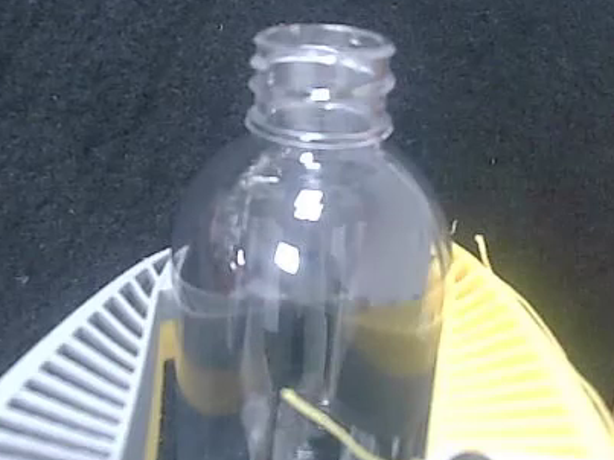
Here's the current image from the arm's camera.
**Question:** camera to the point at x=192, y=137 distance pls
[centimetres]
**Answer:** 18.2 cm.

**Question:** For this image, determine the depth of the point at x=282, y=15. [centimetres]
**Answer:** 19.9 cm.

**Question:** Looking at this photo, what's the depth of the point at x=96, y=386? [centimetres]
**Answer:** 9.9 cm.

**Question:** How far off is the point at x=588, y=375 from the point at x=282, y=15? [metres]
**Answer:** 0.128 m.

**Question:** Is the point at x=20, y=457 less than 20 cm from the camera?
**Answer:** Yes.

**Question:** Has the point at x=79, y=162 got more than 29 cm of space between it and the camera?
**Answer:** No.

